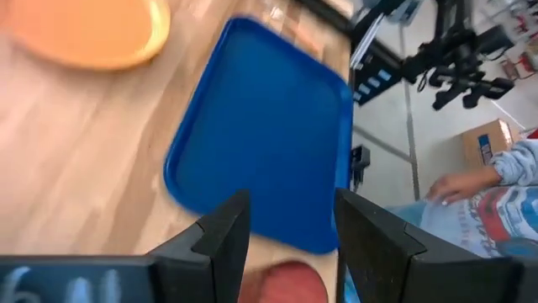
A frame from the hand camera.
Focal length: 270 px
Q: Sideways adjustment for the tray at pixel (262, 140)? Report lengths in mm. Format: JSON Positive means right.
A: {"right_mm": -28}
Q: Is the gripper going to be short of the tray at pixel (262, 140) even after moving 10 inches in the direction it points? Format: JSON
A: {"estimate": true}
